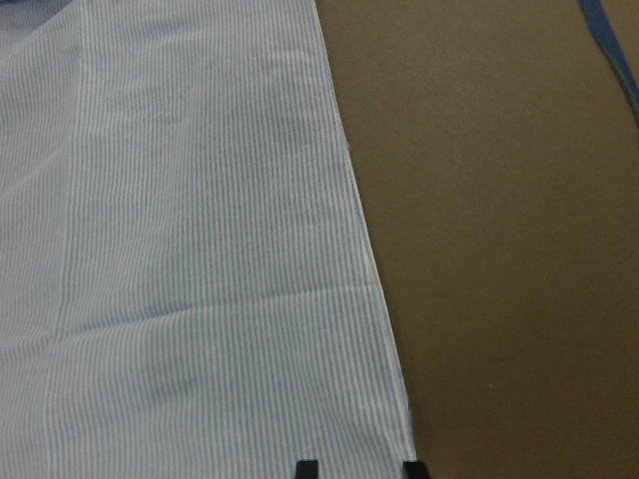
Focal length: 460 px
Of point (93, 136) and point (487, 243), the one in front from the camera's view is point (487, 243).
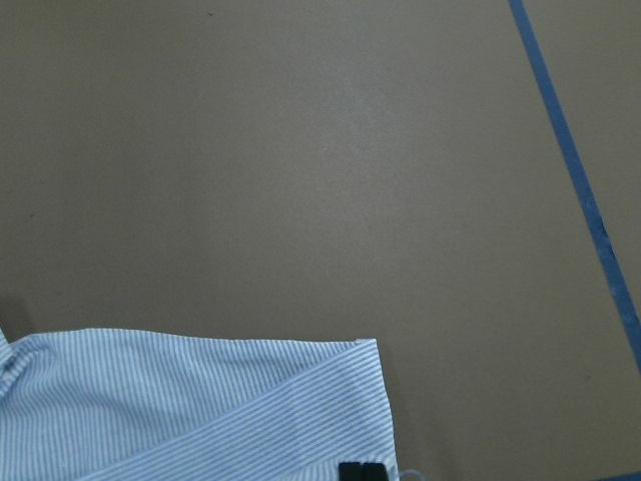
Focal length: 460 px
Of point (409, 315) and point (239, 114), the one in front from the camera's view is point (409, 315).
